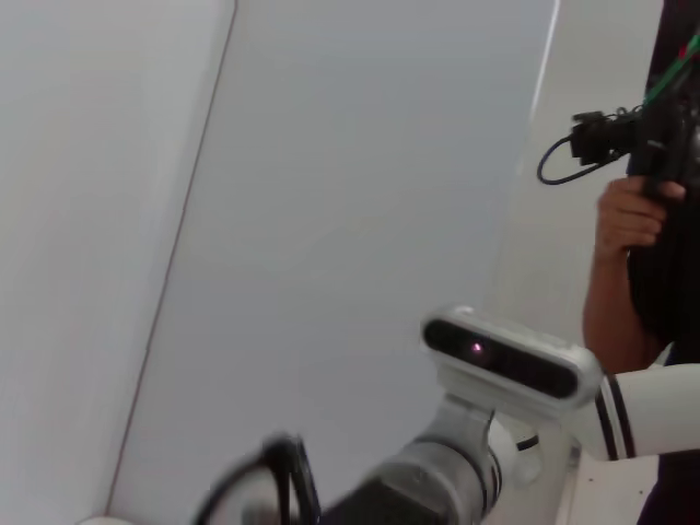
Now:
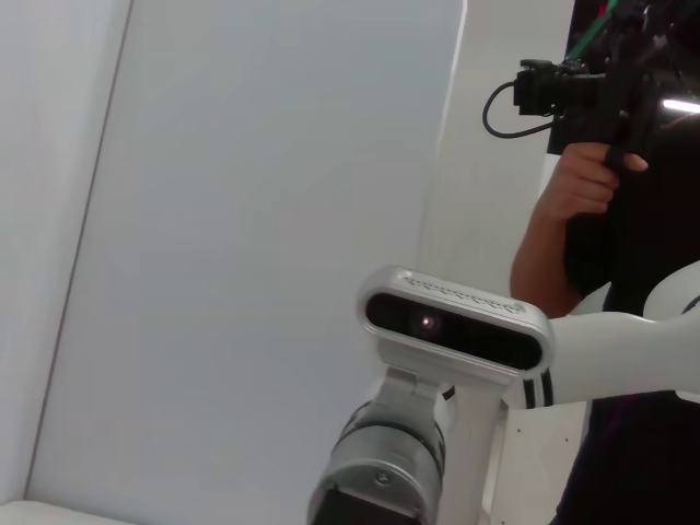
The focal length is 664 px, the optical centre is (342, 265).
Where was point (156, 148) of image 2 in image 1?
[245, 183]
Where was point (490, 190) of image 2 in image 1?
[566, 231]
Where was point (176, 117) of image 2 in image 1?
[264, 154]
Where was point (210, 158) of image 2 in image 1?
[294, 193]
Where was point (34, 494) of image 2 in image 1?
[115, 510]
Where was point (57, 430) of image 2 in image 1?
[140, 447]
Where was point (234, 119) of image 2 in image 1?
[318, 157]
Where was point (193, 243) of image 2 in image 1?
[274, 274]
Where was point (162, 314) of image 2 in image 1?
[242, 341]
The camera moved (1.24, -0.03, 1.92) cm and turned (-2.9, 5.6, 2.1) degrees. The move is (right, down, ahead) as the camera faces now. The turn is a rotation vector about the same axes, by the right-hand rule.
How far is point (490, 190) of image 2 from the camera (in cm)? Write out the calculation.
Same point in image 1: (566, 231)
Lens distortion: small
Corrected for the turn = (566, 231) rotated by (2.9, -5.6, -2.1) degrees = (495, 192)
Shift in x = 495 - 490 = 5 px, too small to triangulate
Estimated depth: about 179.2 cm
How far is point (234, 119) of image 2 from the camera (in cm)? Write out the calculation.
Same point in image 1: (318, 157)
Lens distortion: small
Corrected for the turn = (318, 157) rotated by (2.9, -5.6, -2.1) degrees = (247, 123)
Shift in x = 247 - 234 = 13 px
Pixels from centre = 247 - 342 = -95 px
Depth = (focal length * move right - pixels from centre * move ahead) / shift = (664 * 1.24 - (-95) * 1.92) / 13 = (823.36 - (-182.4)) / 13 = 1005.76 / 13 = 77.4 cm
